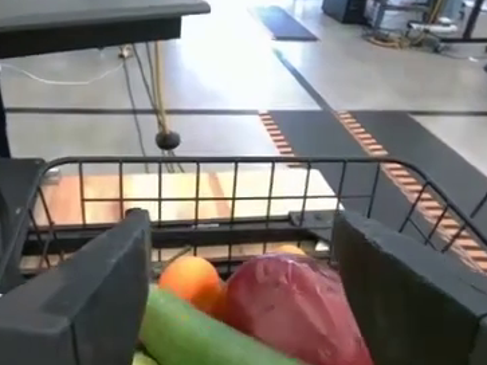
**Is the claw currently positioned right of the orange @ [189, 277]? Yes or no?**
Yes.

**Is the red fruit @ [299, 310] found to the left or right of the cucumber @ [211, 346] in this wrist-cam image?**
Right.

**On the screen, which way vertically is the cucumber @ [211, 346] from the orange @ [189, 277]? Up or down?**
Down.

